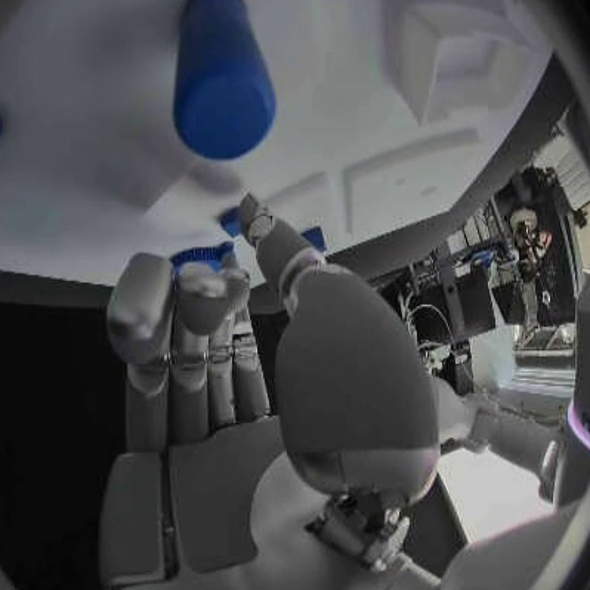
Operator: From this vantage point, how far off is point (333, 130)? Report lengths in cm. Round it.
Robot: 10 centimeters
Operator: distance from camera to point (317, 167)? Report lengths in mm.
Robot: 121 millimeters
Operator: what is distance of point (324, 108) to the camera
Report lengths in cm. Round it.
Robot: 8 centimeters
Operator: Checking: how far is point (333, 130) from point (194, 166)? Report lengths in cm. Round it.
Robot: 8 centimeters
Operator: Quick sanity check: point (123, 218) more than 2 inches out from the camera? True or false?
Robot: True
